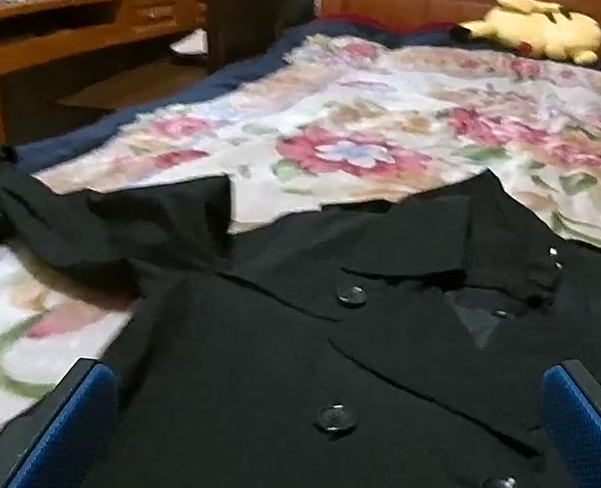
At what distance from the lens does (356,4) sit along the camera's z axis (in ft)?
5.671

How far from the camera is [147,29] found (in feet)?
5.132

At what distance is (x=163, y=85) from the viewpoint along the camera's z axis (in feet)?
4.630

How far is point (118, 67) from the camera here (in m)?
1.543

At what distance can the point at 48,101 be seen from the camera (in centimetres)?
132.7

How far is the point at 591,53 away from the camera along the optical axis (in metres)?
1.392

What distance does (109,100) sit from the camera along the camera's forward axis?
1304 millimetres

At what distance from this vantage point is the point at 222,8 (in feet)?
3.999

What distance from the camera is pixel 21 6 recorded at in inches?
41.99
